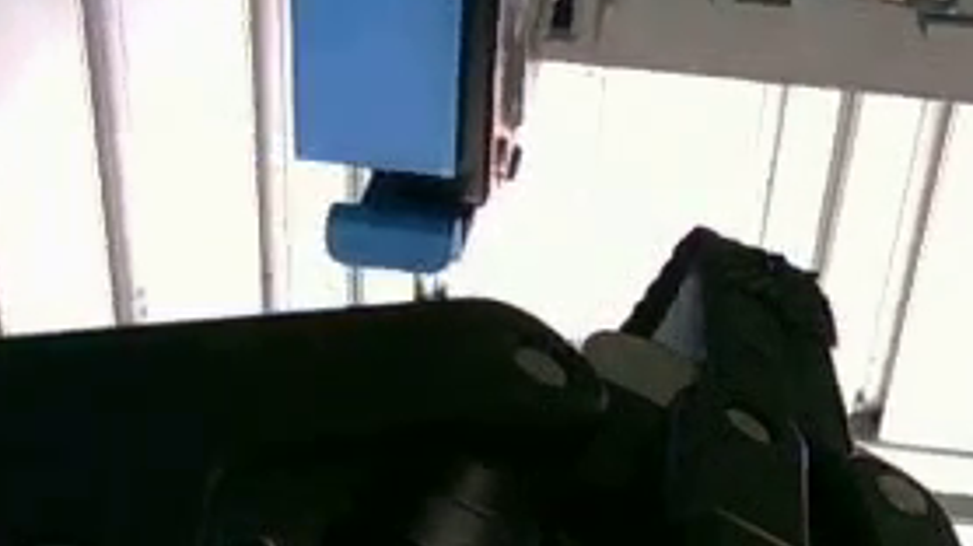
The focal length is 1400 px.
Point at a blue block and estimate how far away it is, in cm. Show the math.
Position in the image: (376, 19)
Edges: (296, 57), (461, 61)
Span in pixels = √((461 - 296)² + (61 - 57)²) = 165 px
Real span ≈ 2.0 cm
Depth = focal length · real span / span in pixels = 1400 · 2.0 / 165 = 17.0 cm
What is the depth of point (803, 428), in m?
0.132
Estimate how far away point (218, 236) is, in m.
0.359
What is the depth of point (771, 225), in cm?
35.2
